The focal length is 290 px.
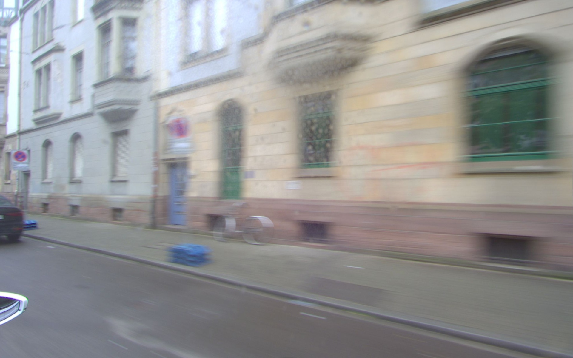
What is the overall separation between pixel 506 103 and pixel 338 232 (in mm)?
6716

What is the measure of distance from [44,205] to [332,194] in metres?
16.9

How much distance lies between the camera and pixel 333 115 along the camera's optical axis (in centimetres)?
710

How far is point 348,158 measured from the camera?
662cm

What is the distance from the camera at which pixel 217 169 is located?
350 inches

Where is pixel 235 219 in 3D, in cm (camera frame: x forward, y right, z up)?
(824, -144, -95)

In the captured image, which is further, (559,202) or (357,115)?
(357,115)

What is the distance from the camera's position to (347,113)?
665cm

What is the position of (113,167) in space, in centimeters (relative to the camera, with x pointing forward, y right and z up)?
(1220, -724, 67)

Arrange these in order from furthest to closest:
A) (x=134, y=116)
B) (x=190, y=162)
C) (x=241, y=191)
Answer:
(x=134, y=116) > (x=190, y=162) > (x=241, y=191)

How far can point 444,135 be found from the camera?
5.59 m

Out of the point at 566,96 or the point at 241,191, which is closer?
the point at 566,96

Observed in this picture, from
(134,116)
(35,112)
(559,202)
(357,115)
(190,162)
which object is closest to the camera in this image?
(559,202)

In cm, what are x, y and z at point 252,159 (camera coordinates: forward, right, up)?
(813, -96, 67)

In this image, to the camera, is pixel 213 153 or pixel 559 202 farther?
pixel 213 153

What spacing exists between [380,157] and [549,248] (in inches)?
122

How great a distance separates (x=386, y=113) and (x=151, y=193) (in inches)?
335

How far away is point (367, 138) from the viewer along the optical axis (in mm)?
6380

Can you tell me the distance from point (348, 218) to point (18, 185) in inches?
822

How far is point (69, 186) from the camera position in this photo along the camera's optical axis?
1426 cm

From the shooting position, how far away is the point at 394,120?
6.08m

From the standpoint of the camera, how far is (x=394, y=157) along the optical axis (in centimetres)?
607

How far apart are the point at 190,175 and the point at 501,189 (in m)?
8.17
